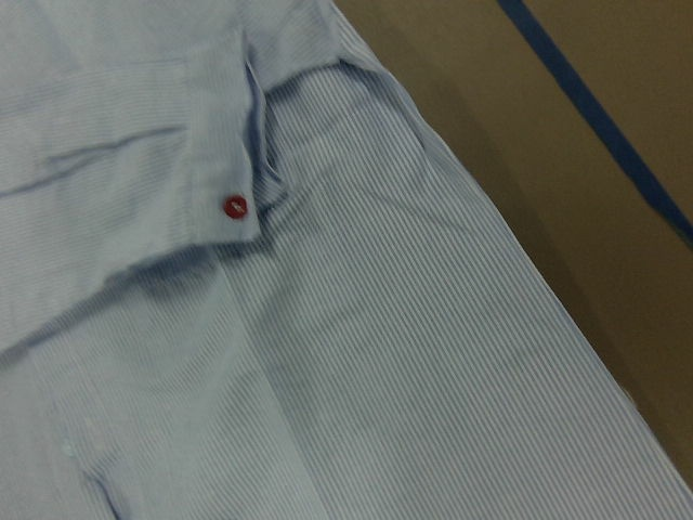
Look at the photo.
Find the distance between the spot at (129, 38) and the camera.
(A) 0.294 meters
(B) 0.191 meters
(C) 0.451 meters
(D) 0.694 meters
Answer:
A
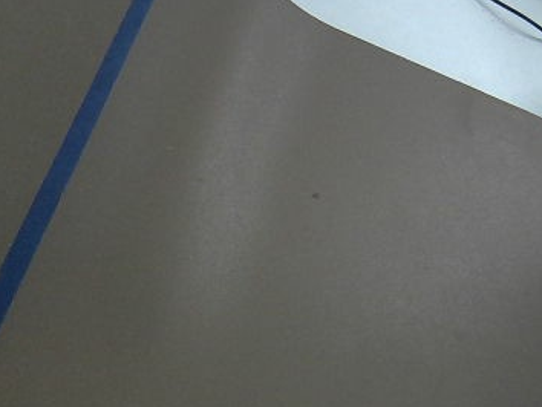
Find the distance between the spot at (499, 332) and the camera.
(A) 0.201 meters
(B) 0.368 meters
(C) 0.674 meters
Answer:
B
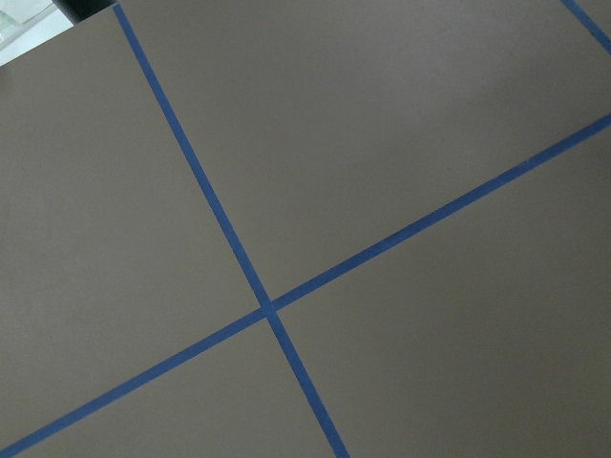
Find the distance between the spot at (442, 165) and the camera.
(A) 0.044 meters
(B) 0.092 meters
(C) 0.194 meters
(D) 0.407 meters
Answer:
D
